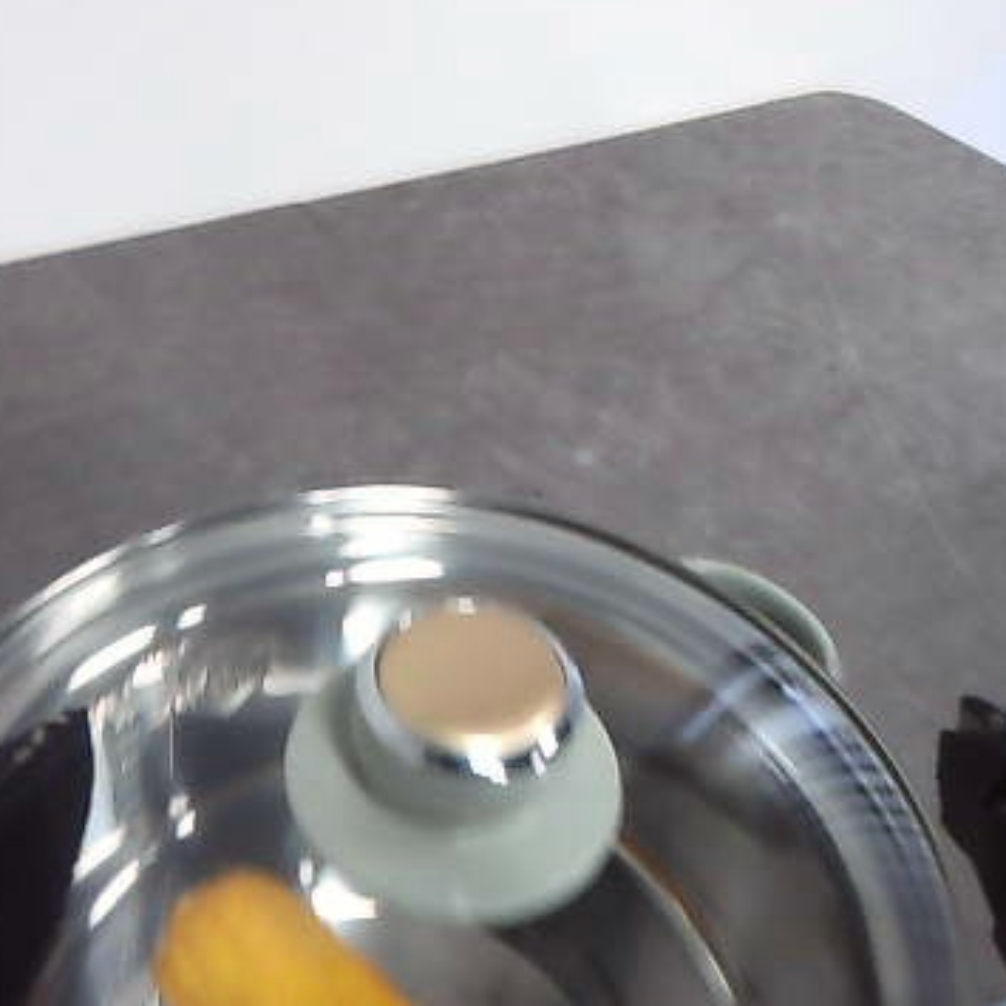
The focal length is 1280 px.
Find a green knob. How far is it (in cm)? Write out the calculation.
Position in the image: (451, 724)
Edge pixels: (364, 659), (566, 900)
Span in pixels = sqrt((566 - 364)^2 + (900 - 659)^2) = 314 px
True span: about 6.3 cm
Depth = focal length * true span / span in pixels = 1280 * 6.3 / 314 = 25.7 cm
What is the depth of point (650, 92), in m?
0.963
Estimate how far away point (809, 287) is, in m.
0.819
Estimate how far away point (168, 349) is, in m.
0.664
